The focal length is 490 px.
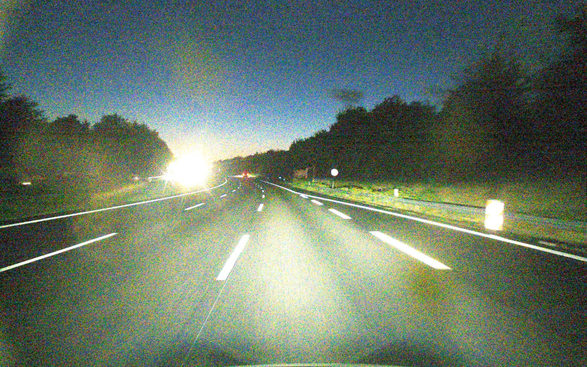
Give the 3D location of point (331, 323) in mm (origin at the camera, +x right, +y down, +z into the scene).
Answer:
(361, 1455, 5287)

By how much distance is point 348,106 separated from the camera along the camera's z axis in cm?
7066

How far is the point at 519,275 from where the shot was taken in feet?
26.3

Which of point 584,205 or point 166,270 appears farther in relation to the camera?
point 584,205

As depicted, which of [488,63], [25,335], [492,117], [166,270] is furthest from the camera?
[488,63]

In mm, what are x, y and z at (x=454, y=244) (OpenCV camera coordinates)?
(3876, 1500, 12227)

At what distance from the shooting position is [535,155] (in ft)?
83.4

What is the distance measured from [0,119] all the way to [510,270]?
66.5 m

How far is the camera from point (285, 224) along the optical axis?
17001 millimetres

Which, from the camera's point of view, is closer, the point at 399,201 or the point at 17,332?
the point at 17,332

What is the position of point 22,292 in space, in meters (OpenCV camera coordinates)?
(-3.71, 1.43, 6.64)

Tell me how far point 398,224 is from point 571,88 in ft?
39.0

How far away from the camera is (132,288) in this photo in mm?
6874

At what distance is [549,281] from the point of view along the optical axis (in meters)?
7.66

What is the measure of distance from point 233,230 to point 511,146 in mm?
18395

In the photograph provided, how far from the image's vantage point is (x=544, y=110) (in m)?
21.8

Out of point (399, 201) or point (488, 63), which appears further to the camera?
point (399, 201)

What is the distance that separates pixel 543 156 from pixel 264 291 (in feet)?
65.7

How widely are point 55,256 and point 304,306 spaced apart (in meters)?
5.93

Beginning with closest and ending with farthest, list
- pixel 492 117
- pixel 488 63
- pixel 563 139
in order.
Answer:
pixel 563 139 → pixel 492 117 → pixel 488 63

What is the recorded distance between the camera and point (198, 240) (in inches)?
489

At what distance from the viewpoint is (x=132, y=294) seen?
6563 millimetres

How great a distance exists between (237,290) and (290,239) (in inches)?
233
